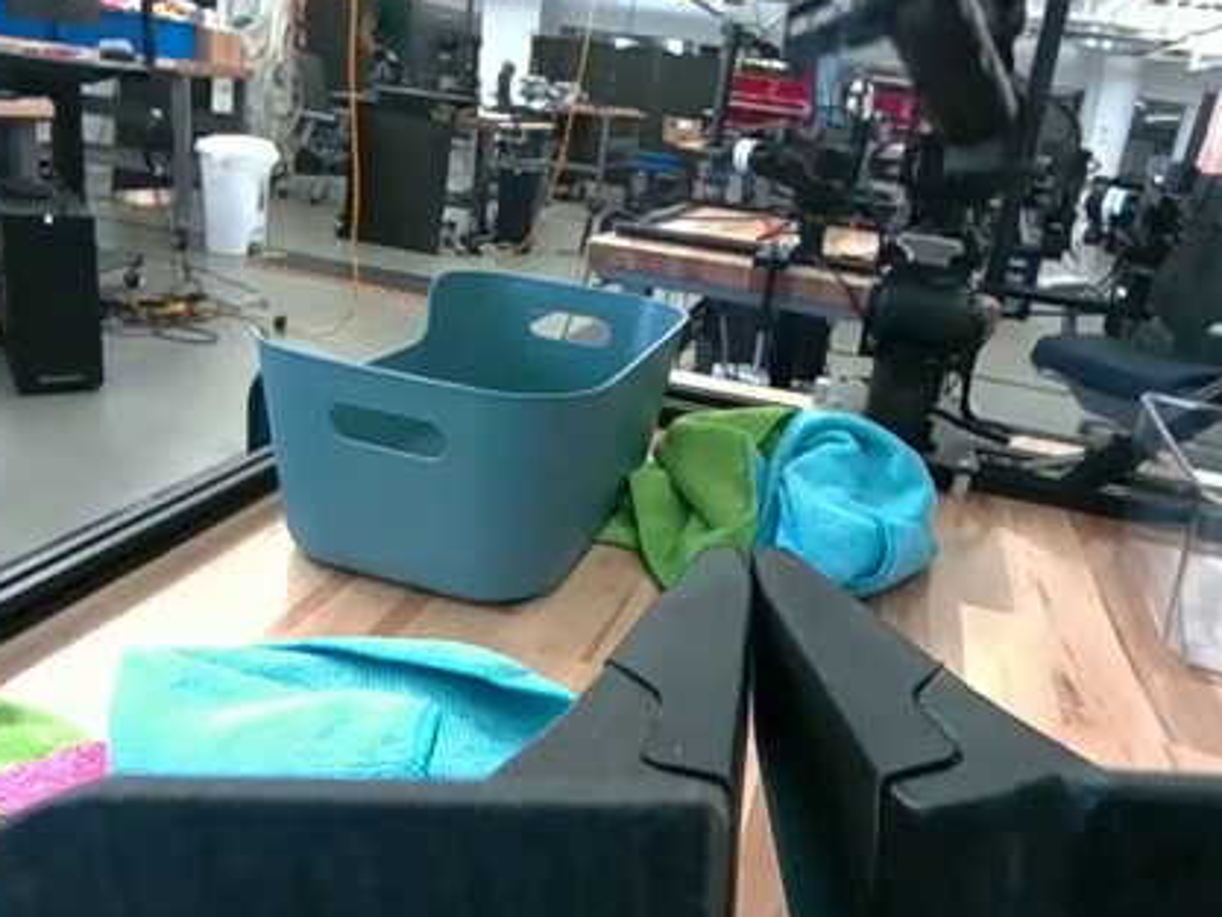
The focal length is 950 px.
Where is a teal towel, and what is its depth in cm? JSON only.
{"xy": [848, 511], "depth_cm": 53.9}
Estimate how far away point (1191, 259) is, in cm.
305.0
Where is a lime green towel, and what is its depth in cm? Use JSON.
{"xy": [693, 496], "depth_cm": 55.0}
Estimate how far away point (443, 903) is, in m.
0.035
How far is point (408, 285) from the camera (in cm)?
509.3
